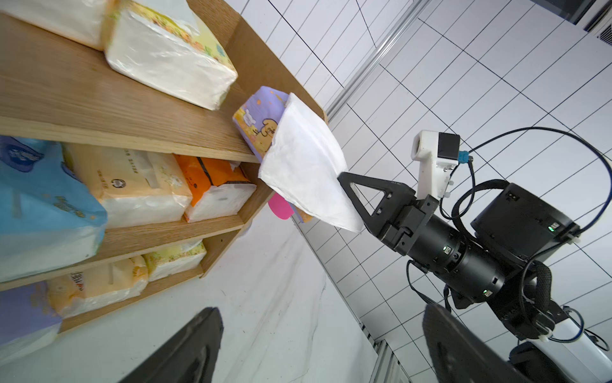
Which way to the bright orange pack at (222, 189) from the tool tip, left or right?
left

Advance the TCP 30cm along its approach direction: would it remain short of the bright orange pack at (222, 189)?
Nope.

